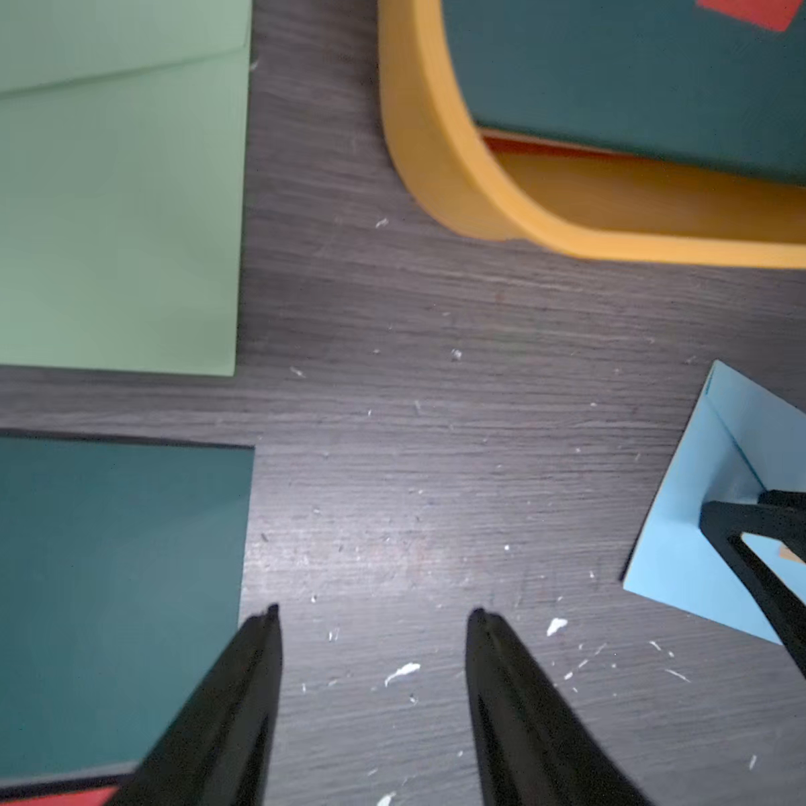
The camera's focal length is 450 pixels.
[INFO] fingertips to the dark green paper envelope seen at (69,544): 10.6 cm
